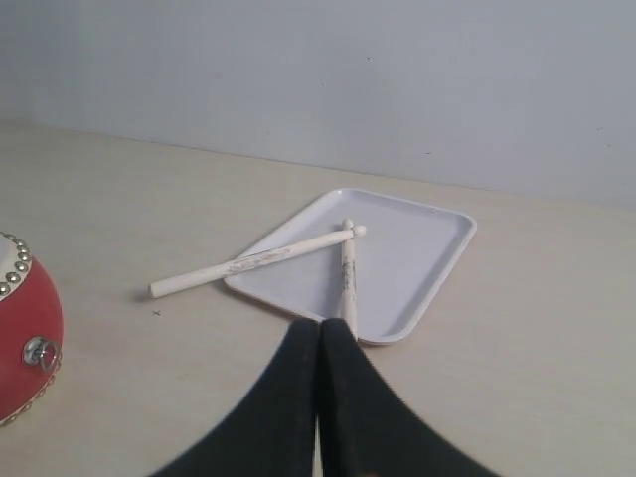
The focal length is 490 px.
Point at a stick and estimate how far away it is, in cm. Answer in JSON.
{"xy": [164, 287], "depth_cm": 45.0}
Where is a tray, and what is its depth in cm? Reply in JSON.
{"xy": [413, 242], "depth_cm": 53.5}
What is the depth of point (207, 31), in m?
0.70
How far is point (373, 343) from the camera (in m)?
0.40
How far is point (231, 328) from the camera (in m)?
0.42
